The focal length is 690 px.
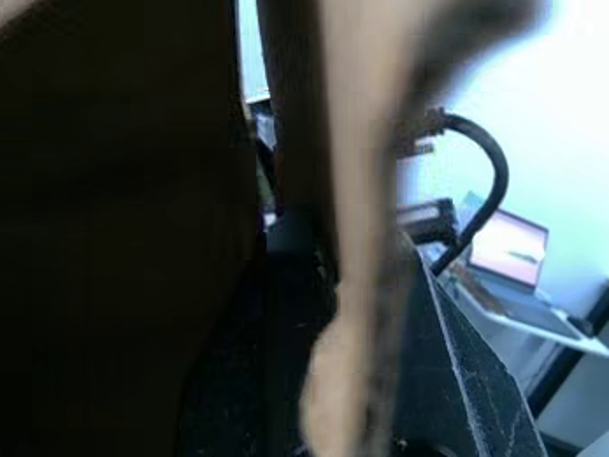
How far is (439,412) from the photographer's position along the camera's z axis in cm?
6.7

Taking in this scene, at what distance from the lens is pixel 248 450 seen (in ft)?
0.206

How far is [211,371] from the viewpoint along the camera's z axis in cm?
7.0

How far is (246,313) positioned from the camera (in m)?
0.075

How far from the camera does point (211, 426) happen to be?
65mm

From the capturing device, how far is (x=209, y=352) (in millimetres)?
72

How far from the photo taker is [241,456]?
6.3 cm

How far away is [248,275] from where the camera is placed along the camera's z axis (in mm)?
81
